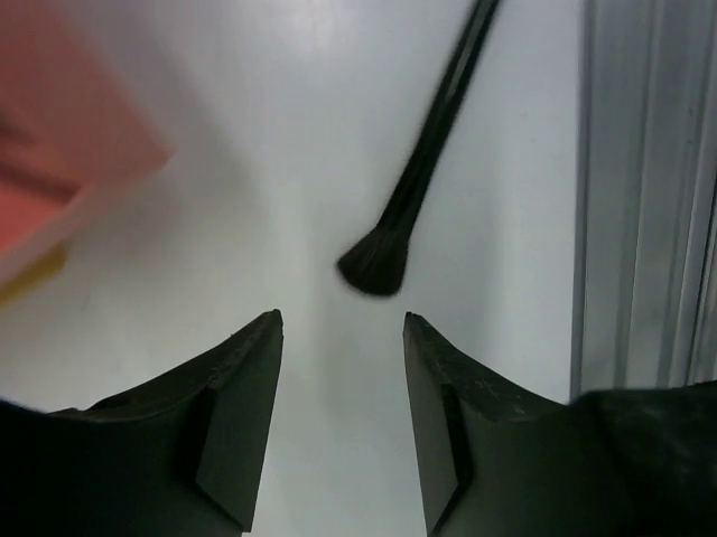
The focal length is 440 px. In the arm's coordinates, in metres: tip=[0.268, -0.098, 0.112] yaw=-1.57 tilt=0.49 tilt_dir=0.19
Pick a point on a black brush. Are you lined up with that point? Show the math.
Black brush: pixel (372, 267)
Where the gripper would land: (367, 233)
Error right in the image ≈ 0.003 m
Error up in the image ≈ -0.020 m
Image right, in the arm's axes = (cos(yaw), sin(yaw)) = (cos(-1.57), sin(-1.57)) = (0.001, -1.000)
Image up, in the arm's axes = (-sin(yaw), cos(yaw)) = (1.000, 0.001)
Move = error right × image right + error up × image up = 0.003 × (0.001, -1.000) + (-0.020) × (1.000, 0.001) = (-0.020, -0.003) m
New position = tip + move = (0.268, -0.098) + (-0.020, -0.003) = (0.248, -0.101) m
Distance to move = √((-0.020)² + (-0.003)²) = 0.02022 m
Lined up (within 0.02 m)? 0.02022 ≥ 0.02, so no
